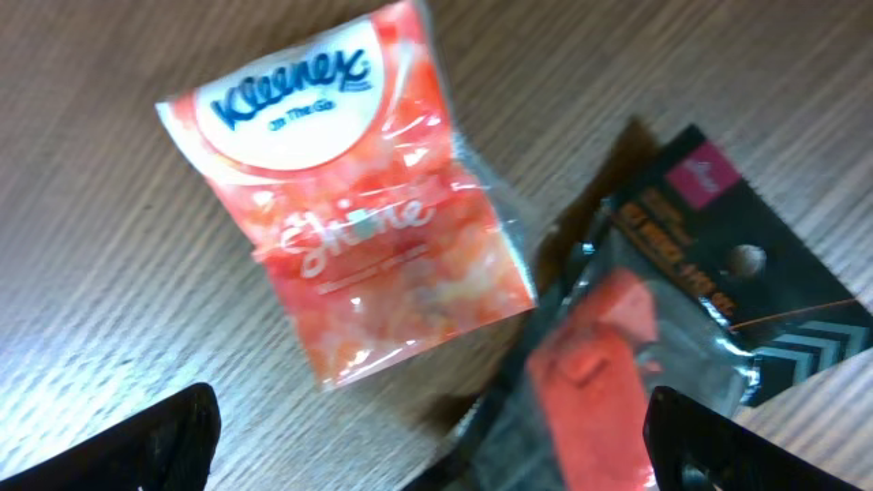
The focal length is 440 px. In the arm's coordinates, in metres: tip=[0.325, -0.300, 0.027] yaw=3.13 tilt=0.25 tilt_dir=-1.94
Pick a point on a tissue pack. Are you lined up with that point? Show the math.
Tissue pack: pixel (352, 191)
Spot straight below the gripper: (421, 341)
Gap right in the image ~ -0.016 m
Gap up in the image ~ 0.046 m
Image right, in the arm's axes = (cos(yaw), sin(yaw)) = (cos(3.13), sin(3.13)) = (-1.000, 0.012)
Image up, in the arm's axes = (-sin(yaw), cos(yaw)) = (-0.012, -1.000)
Move = gap right * image right + gap up * image up = -0.016 * (-1.000, 0.012) + 0.046 * (-0.012, -1.000) = (0.015, -0.046) m
New position = tip + move = (0.325, -0.300) + (0.015, -0.046) = (0.340, -0.346) m
Length of the move = sqrt(0.015**2 + (-0.046)**2) = 0.048 m
Lined up (within 0.02 m)? 0.048 >= 0.02, so no
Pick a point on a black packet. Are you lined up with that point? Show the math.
Black packet: pixel (709, 259)
Spot straight below the gripper: (421, 341)
Gap right in the image ~ 0.078 m
Gap up in the image ~ 0.026 m
Image right, in the arm's axes = (cos(yaw), sin(yaw)) = (cos(3.13), sin(3.13)) = (-1.000, 0.012)
Image up, in the arm's axes = (-sin(yaw), cos(yaw)) = (-0.012, -1.000)
Move = gap right * image right + gap up * image up = 0.078 * (-1.000, 0.012) + 0.026 * (-0.012, -1.000) = (-0.078, -0.025) m
New position = tip + move = (0.325, -0.300) + (-0.078, -0.025) = (0.247, -0.325) m
Length of the move = sqrt((-0.078)**2 + (-0.025)**2) = 0.082 m
Lined up (within 0.02 m)? 0.082 >= 0.02, so no
